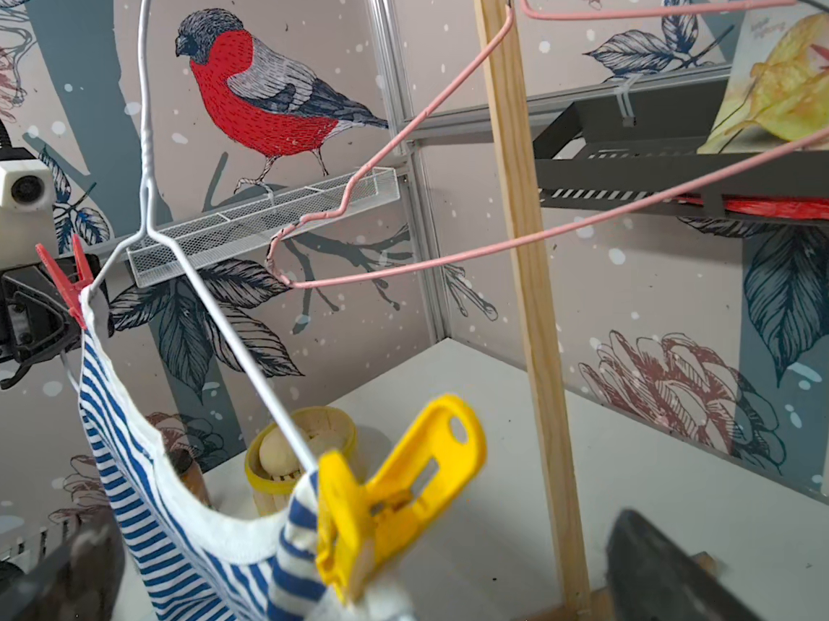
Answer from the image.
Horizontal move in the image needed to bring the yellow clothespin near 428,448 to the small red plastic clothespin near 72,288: left.
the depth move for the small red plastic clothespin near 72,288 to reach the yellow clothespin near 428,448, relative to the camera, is closer
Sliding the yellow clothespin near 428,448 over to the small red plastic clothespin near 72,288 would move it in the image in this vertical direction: up.
